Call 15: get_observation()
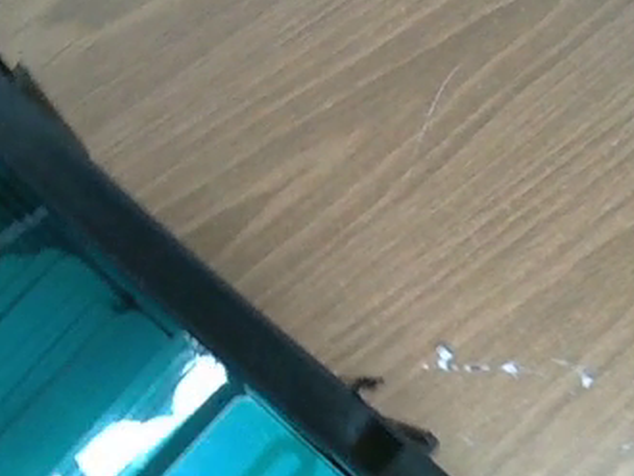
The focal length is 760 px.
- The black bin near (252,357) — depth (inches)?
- Around 4.8 in.
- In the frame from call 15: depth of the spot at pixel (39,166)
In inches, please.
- Around 4.8 in.
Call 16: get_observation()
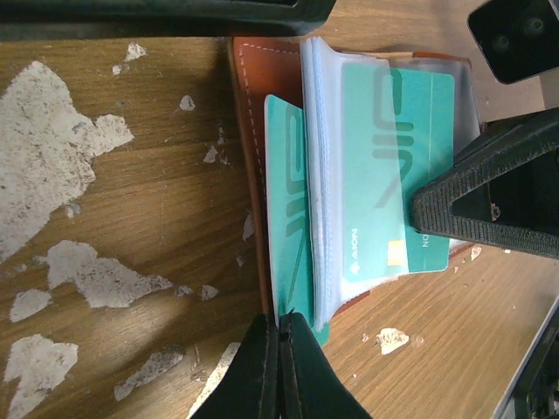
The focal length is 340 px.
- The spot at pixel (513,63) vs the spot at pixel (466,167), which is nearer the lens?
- The spot at pixel (466,167).
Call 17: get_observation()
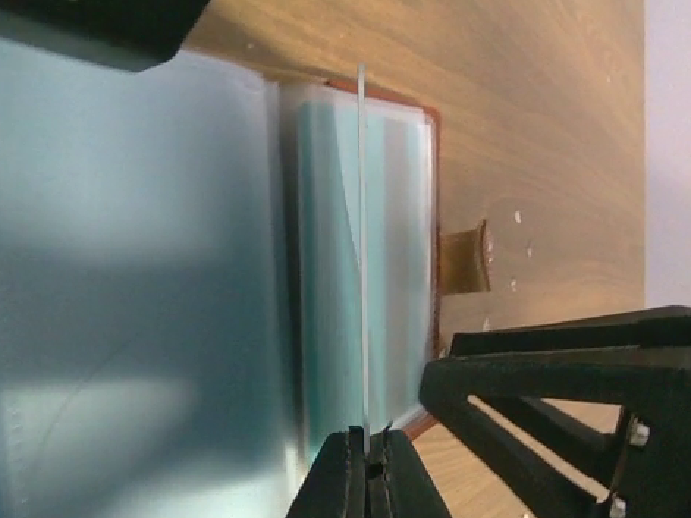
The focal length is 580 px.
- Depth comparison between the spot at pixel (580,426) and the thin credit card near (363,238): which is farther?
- The spot at pixel (580,426).
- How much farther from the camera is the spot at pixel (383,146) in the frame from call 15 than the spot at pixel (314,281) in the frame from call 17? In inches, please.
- 2.7 in.
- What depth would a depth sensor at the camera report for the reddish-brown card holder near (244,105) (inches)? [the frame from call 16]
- Around 4.1 in.
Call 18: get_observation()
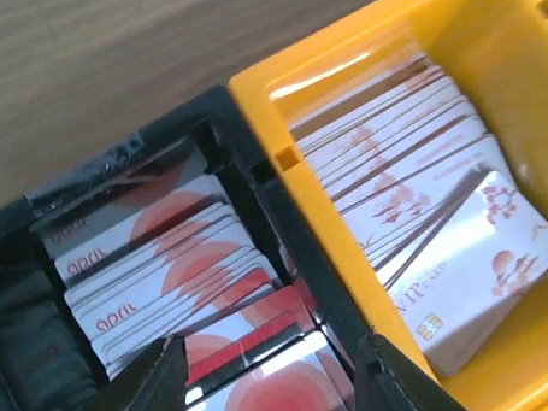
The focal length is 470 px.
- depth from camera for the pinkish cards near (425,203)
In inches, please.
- Around 8.6 in.
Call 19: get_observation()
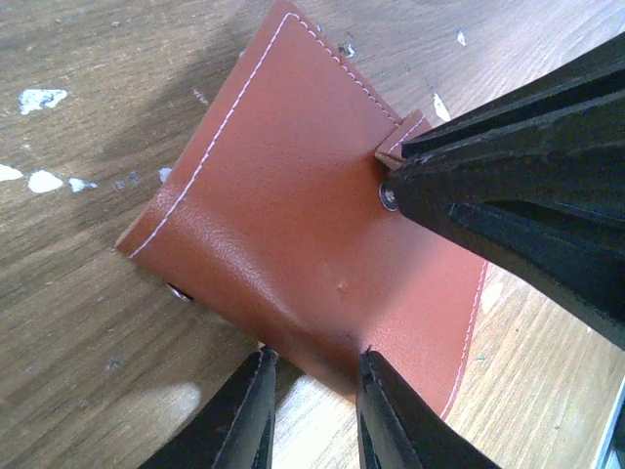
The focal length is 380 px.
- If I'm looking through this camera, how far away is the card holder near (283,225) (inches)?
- Around 3.4 in.
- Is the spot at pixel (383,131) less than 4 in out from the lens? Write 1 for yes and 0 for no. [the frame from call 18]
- 0
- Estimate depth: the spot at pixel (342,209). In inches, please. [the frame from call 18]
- Around 8.5 in.
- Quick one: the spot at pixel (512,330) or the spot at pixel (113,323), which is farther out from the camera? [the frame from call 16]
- The spot at pixel (512,330).
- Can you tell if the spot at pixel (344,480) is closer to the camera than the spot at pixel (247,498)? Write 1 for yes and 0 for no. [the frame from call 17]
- 1
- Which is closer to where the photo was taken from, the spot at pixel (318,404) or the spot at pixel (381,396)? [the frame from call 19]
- The spot at pixel (381,396).
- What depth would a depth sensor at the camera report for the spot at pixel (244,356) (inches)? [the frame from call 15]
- Around 4.8 in.
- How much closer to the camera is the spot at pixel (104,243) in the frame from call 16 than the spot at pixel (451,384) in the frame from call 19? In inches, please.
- 1.5 in.
